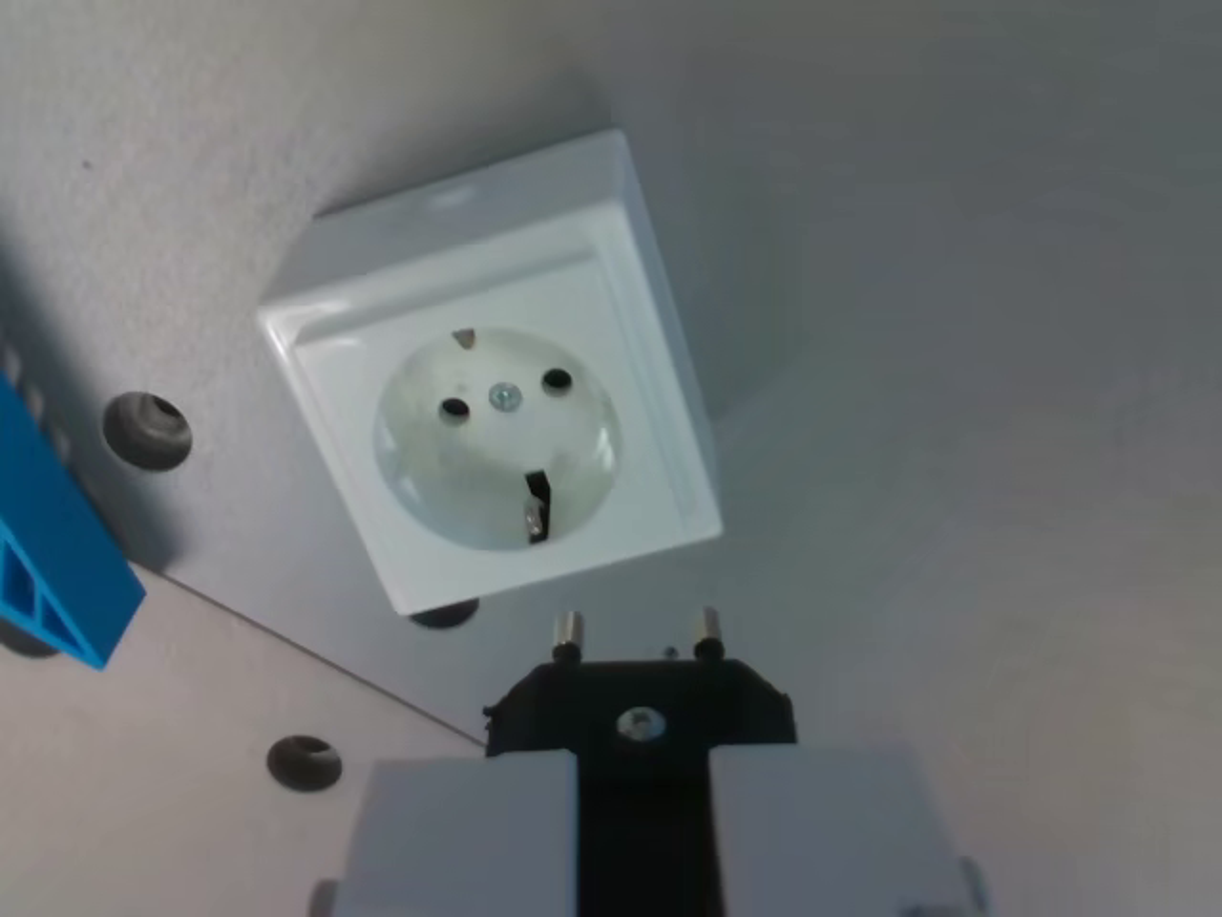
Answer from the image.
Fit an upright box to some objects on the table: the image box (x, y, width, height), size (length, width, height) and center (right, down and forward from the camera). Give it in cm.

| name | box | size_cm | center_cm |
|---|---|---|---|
| white power socket | [260, 132, 462, 483] | [5.9, 5.8, 5.0] | [-1.7, -1.7, 20.7] |

